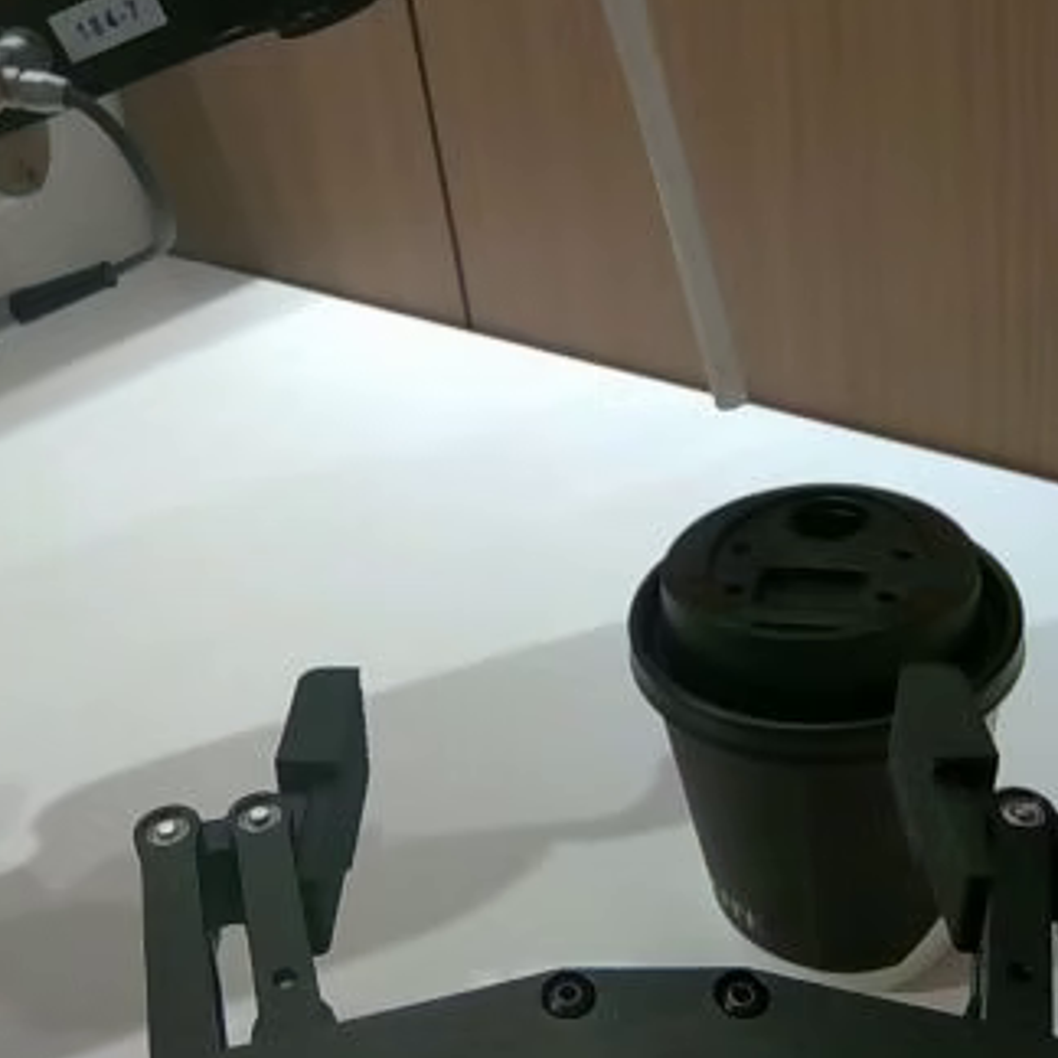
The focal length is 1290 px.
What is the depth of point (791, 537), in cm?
30.6
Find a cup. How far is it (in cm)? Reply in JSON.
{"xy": [827, 680], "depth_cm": 26.4}
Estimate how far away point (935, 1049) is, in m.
0.106
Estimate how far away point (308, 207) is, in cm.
82.0
